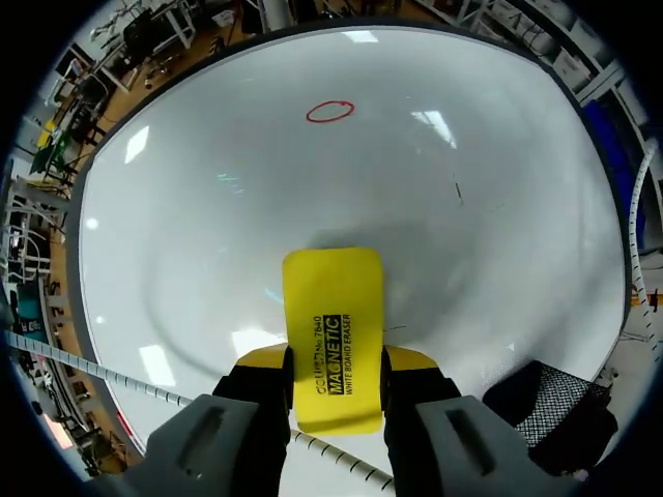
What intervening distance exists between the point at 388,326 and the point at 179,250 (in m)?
0.16

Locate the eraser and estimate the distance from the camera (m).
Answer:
(333,312), 0.095 m

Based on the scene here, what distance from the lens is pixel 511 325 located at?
12.4cm

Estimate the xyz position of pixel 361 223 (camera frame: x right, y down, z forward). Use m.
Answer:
(0.015, -0.019, 0.133)

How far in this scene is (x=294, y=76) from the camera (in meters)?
0.15

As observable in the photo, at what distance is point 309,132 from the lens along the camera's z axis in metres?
0.14

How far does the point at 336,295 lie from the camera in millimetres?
96

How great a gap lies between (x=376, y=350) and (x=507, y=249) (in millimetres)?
126

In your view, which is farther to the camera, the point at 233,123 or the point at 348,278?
the point at 233,123

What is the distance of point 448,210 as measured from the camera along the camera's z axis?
0.13m

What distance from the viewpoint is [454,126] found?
139mm

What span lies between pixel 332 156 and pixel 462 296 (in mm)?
129

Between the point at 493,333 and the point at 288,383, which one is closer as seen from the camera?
the point at 288,383

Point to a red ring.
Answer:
(330, 110)

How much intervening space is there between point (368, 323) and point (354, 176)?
0.09 meters

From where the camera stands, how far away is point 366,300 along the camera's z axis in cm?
9.6

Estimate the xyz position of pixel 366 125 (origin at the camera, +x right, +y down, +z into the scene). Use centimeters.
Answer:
(2.1, -9.3, 13.9)

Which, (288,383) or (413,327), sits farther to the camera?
(413,327)

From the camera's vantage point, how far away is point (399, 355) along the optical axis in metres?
0.09
